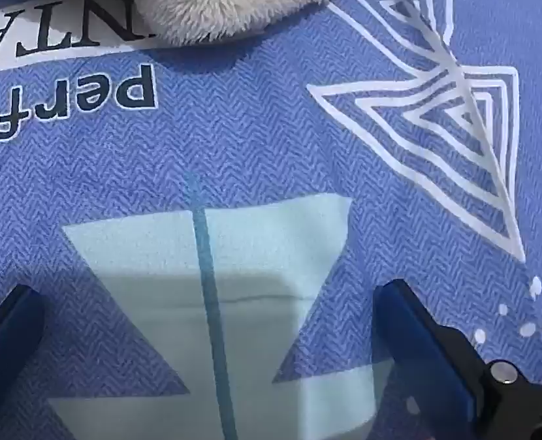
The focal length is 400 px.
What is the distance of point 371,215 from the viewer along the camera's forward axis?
0.386ft

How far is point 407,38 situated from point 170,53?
9.2cm

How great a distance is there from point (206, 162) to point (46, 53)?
72 millimetres

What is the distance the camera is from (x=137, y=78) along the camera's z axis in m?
0.118

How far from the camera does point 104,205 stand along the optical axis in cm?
10.6

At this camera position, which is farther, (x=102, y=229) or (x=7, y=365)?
(x=102, y=229)

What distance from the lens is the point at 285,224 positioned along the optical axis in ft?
0.370

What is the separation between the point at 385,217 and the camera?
0.118 m

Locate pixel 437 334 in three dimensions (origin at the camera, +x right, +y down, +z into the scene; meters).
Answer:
(0.040, 0.028, 0.088)

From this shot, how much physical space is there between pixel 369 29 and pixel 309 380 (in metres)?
0.125

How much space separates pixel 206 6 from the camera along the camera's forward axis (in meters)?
0.107

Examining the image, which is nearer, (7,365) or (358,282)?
(7,365)

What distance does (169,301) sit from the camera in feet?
0.334

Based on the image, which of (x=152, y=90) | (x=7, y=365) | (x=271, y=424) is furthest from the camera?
(x=152, y=90)

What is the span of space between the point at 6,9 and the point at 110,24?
0.049 metres

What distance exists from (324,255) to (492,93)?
0.100 m

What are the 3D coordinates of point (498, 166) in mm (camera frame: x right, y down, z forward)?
(84, -17, 129)

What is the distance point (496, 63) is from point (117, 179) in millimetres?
159

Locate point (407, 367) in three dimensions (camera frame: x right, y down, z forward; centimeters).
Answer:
(3.6, 3.8, 9.5)

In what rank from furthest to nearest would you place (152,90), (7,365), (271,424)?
(152,90)
(271,424)
(7,365)

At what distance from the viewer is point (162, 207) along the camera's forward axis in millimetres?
109

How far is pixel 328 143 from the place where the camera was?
0.122 meters
